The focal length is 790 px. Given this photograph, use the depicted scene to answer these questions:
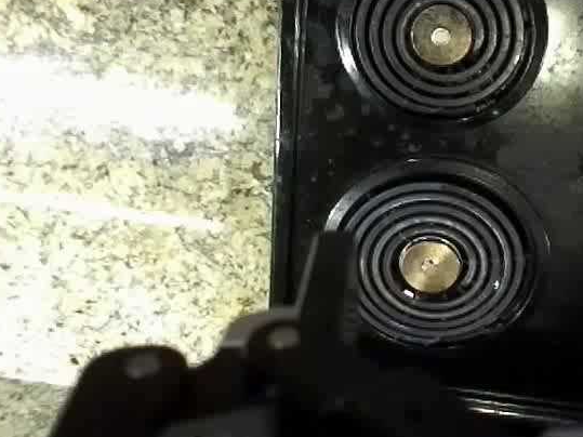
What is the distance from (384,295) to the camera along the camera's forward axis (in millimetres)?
832

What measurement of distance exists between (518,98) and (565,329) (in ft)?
0.877

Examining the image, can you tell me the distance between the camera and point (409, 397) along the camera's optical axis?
0.310 ft

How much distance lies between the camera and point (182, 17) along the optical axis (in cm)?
79.0

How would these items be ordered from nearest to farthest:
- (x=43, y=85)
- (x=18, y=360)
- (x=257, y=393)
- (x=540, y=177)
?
(x=257, y=393) < (x=540, y=177) < (x=43, y=85) < (x=18, y=360)

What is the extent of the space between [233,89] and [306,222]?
0.153 m

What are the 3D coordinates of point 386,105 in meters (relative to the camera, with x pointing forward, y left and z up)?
(0.737, -0.089, 0.106)

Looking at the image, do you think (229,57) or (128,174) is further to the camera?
(128,174)

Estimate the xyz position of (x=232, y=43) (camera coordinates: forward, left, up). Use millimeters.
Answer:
(791, 56, 171)

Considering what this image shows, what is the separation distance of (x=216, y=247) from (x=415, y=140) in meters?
0.273

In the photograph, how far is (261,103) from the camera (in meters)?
0.813

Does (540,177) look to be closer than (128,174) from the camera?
Yes

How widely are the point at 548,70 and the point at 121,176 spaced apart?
463 millimetres

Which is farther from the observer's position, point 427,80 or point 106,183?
point 106,183

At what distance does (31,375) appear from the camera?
103.9 centimetres

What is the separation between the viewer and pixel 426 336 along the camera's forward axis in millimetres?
845

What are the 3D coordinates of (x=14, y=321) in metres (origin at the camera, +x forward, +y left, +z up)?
(1.005, 0.317, -0.120)

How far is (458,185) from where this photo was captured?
763 millimetres

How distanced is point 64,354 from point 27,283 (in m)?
0.100

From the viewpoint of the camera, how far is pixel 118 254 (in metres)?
0.935

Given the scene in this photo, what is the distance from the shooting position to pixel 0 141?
0.897 m

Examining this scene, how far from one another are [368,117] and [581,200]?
0.225m

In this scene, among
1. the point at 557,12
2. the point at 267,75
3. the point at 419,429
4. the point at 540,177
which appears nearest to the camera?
the point at 419,429
